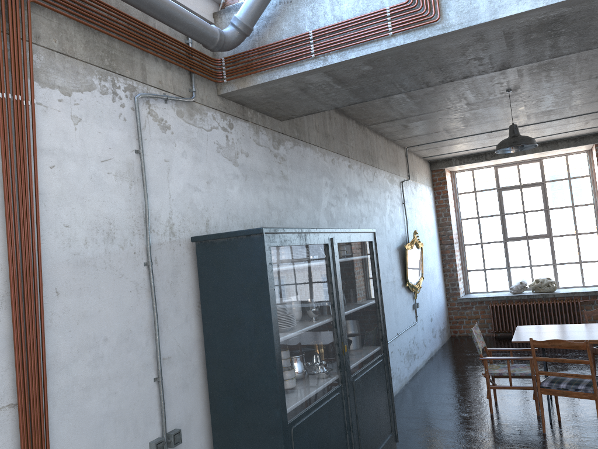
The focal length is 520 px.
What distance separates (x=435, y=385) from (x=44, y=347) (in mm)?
6344

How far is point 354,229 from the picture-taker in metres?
4.85

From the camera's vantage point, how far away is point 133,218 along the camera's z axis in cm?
313

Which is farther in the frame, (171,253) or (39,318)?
(171,253)

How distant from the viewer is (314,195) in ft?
18.4

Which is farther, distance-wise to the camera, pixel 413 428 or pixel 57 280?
pixel 413 428

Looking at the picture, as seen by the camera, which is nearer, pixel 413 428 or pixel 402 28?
pixel 402 28

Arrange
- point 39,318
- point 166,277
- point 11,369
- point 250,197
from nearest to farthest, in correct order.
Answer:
point 11,369 → point 39,318 → point 166,277 → point 250,197

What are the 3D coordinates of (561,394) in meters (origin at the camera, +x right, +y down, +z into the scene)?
(2.68, 1.73, 5.28)

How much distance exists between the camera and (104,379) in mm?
2793

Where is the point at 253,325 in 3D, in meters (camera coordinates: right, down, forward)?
(-0.30, 0.65, 3.33)

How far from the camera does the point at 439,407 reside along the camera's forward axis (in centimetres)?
658

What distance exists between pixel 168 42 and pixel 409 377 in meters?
6.35

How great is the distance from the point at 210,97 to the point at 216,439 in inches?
97.9

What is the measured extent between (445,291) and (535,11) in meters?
8.92

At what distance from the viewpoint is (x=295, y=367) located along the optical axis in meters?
3.56

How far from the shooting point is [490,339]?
10581 millimetres

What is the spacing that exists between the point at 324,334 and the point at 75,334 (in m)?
1.97

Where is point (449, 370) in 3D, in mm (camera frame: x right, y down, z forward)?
(2448, 2372, 8431)

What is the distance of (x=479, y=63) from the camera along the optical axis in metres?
3.99

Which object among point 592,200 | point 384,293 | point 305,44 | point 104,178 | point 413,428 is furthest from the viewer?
point 592,200

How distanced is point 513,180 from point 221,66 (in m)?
9.27

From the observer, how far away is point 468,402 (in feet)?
21.9
